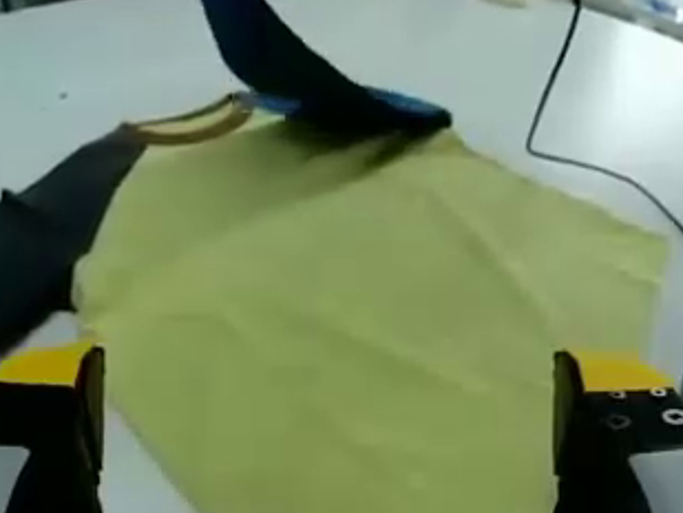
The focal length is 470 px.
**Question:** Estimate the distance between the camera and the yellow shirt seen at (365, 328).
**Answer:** It's 10.0 in away.

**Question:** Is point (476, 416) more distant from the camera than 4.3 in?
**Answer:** Yes

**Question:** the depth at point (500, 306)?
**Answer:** Roughly 10.8 in.

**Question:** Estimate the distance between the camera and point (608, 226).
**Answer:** Point (608, 226) sits about 13.6 in away.

